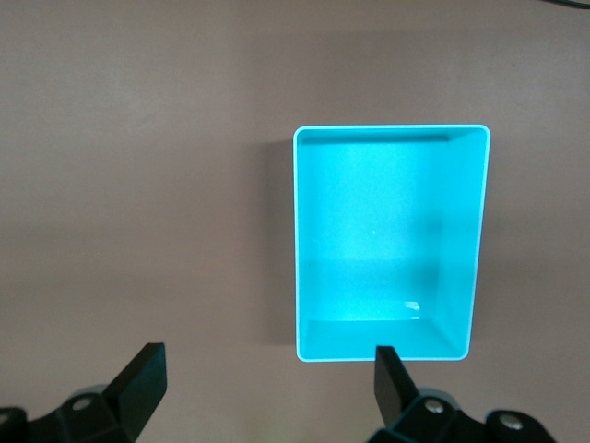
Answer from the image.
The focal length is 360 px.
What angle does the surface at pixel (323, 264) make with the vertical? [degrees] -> about 90°
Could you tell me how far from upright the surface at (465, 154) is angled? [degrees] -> about 4°
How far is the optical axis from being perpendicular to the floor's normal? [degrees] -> about 78°
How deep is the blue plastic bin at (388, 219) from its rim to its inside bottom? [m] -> about 0.091 m
